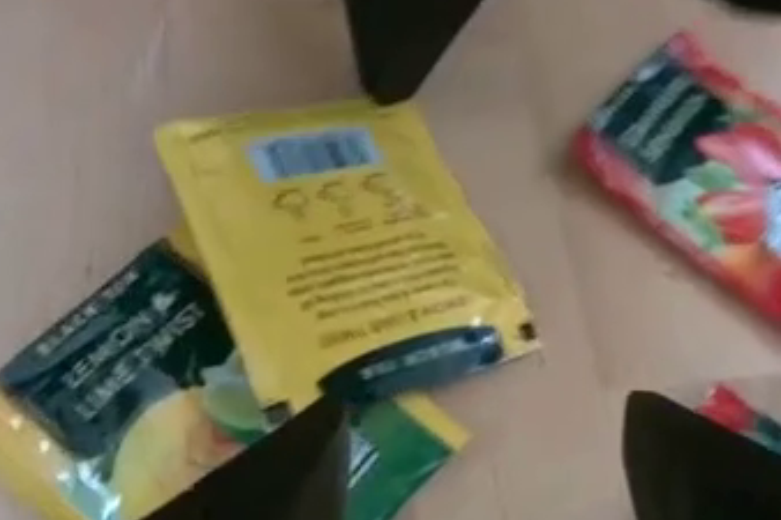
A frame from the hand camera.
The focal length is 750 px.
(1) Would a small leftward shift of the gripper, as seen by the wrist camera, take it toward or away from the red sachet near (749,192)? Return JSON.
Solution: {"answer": "away from"}
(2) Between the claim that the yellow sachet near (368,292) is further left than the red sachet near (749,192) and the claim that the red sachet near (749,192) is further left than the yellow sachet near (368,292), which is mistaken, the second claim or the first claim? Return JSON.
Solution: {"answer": "the second claim"}
